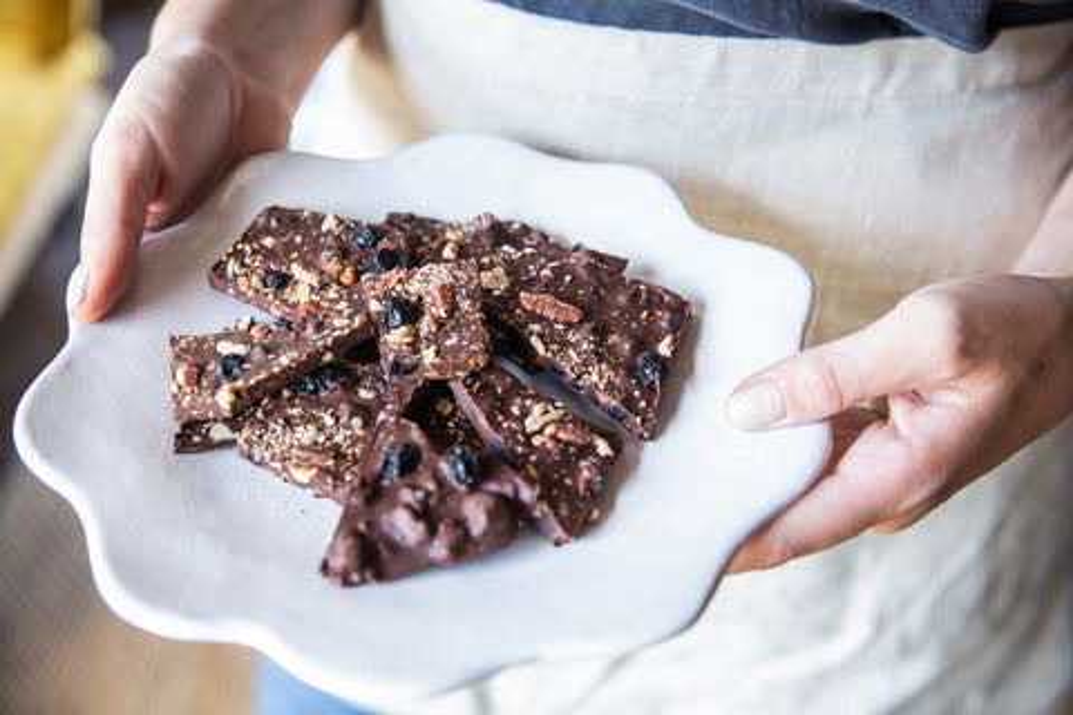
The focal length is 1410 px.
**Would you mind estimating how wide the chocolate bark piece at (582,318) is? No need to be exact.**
0.04 m.

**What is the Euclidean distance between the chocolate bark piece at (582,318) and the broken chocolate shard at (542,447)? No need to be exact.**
0.05 m.

